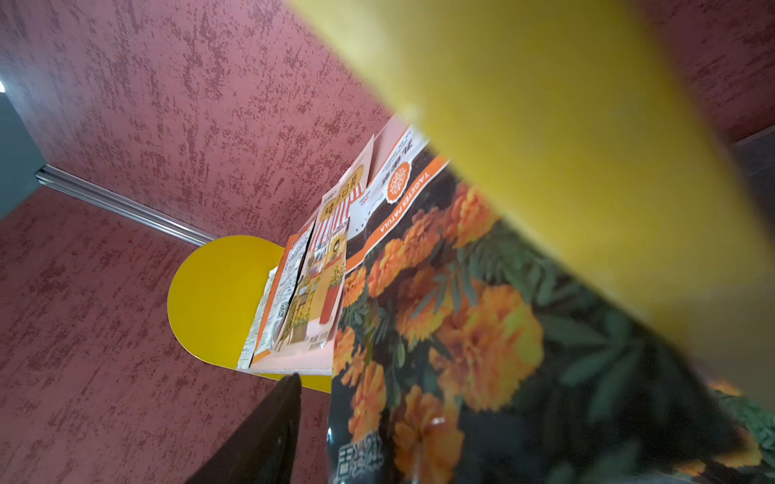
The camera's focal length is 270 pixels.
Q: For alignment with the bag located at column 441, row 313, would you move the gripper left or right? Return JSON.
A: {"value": "right"}
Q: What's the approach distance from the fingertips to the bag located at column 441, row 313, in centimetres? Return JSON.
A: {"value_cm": 0.7}
